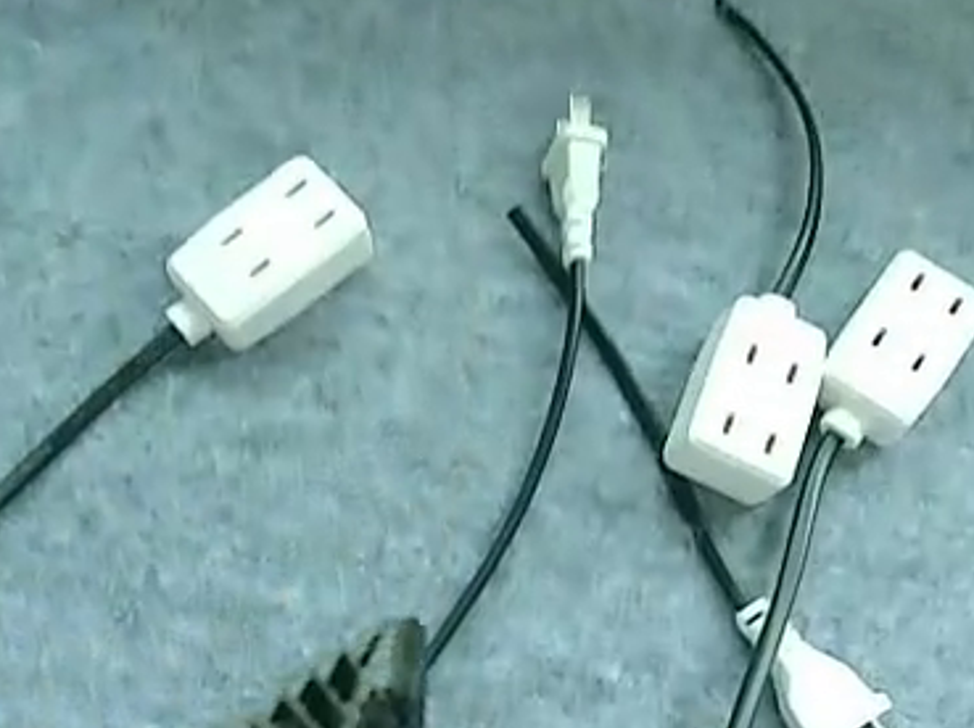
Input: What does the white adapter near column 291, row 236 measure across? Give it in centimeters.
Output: 3.2 cm.
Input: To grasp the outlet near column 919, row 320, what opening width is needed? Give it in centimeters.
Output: 2.9 cm.
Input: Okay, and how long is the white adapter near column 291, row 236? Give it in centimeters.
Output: 5.6 cm.
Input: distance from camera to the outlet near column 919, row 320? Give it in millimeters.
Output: 312 mm.
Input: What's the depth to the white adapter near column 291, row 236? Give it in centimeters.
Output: 30.9 cm.
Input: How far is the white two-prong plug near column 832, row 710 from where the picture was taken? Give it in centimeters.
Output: 27.9 cm.
